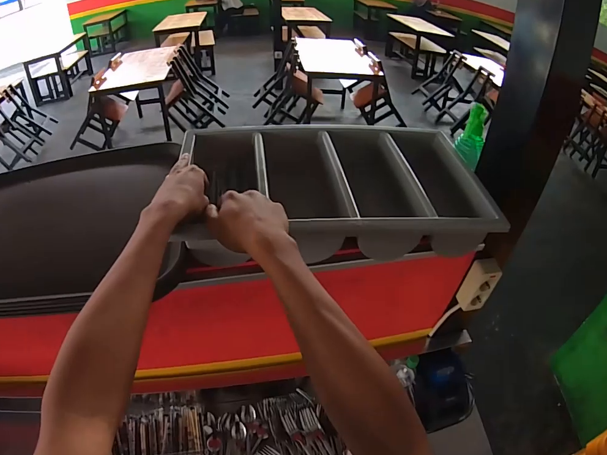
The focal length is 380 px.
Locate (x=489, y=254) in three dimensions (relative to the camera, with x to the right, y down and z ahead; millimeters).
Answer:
(352, 41, 643)

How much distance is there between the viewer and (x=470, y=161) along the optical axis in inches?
26.73

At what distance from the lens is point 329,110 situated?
3.88 metres

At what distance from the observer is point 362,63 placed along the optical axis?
3.22 m

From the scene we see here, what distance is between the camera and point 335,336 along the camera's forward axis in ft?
1.08

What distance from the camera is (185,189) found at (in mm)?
444

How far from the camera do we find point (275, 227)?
1.346 feet

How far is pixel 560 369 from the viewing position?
182.6cm

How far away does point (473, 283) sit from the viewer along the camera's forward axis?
2.162ft

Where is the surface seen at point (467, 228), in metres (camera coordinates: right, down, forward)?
(0.241, -0.004, 0.514)

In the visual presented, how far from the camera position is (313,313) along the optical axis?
0.35 m
